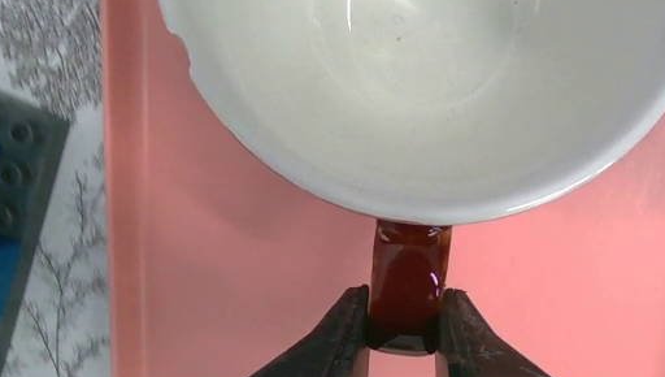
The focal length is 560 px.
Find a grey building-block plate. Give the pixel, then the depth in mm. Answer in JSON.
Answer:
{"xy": [7, 193], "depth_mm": 221}

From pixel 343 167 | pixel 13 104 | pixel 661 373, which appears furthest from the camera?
pixel 13 104

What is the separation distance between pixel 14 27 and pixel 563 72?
195 millimetres

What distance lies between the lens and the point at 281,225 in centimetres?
21.0

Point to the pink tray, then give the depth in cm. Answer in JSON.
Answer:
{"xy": [216, 265], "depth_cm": 21.7}

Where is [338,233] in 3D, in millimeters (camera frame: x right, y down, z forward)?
(3, 17, 206)

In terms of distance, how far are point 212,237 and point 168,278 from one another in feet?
0.081

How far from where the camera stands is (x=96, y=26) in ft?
0.712

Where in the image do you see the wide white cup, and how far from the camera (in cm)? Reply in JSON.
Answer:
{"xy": [438, 57], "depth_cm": 14.2}

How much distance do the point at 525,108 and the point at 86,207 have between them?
173 mm

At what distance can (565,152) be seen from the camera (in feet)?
0.351

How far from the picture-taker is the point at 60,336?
237 mm

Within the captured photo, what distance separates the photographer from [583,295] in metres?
0.190

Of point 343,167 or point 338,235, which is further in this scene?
point 338,235

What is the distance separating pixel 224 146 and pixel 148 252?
51 mm

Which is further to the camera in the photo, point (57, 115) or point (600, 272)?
point (57, 115)

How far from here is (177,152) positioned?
214 millimetres

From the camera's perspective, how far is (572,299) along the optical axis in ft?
0.625

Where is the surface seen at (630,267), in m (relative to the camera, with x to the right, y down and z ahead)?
(0.106, 0.028, 0.185)

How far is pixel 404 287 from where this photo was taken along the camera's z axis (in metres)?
0.123
